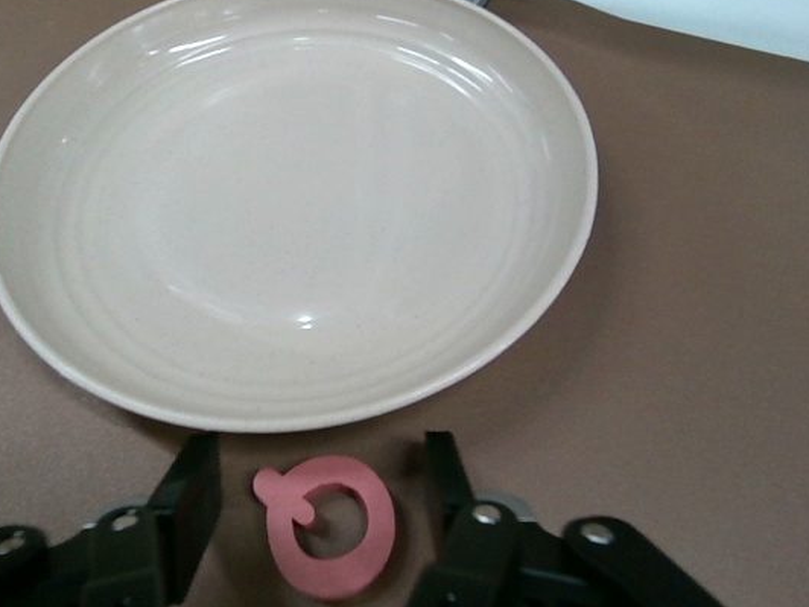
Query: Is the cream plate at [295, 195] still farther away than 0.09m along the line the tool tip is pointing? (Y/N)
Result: N
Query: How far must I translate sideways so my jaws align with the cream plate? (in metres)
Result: left by 0.011
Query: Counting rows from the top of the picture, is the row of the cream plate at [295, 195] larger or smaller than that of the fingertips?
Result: smaller
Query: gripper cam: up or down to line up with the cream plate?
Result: up
